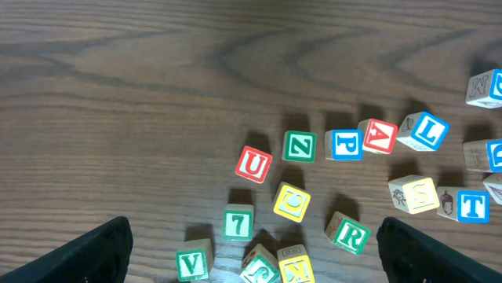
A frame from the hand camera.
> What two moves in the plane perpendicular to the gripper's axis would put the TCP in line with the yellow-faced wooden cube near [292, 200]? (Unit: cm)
Right: 4.0cm, then down: 9.1cm.
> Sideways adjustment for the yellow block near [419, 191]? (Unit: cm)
Right: 16.6cm.
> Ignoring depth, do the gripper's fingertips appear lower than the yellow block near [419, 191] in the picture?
Yes.
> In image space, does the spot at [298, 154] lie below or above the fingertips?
Above.
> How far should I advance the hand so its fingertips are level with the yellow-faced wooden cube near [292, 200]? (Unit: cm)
13.2cm.
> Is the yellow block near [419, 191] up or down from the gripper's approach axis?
Down.
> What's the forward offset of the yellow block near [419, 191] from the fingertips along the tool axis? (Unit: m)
0.133m.
